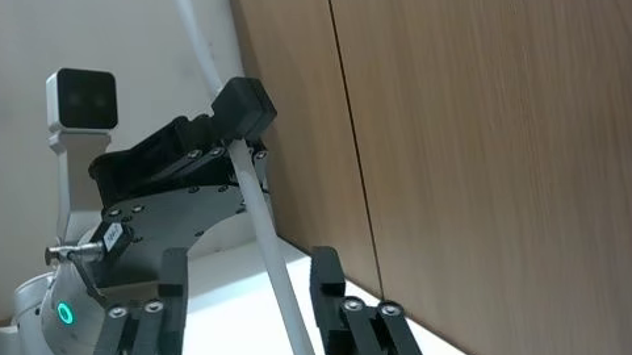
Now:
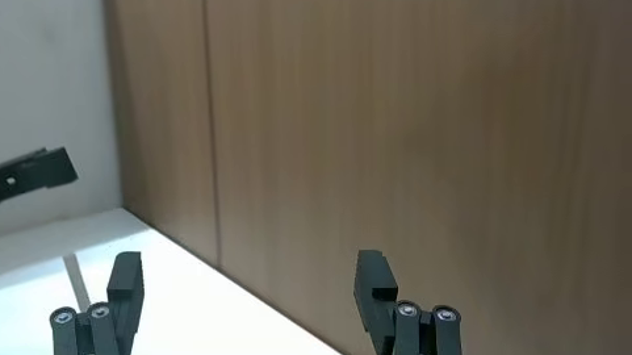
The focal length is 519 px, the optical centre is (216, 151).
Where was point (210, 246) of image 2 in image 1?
[371, 275]
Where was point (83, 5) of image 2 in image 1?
[217, 39]
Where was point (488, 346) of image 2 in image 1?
out of view
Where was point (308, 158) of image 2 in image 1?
[469, 171]
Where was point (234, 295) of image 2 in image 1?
hidden
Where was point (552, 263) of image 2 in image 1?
out of view
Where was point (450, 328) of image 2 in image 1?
on the gripper
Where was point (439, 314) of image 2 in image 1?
on the gripper
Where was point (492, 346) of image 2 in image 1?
out of view
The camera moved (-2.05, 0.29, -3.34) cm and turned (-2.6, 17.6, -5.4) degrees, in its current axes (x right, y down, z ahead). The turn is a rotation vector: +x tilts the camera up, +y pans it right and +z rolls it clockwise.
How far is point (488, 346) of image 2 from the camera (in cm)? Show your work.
Same point in image 1: out of view, so can't triangulate
Depth: about 39.3 cm
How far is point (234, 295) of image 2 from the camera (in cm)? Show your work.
Same point in image 1: hidden, so can't triangulate
Depth: about 67.8 cm
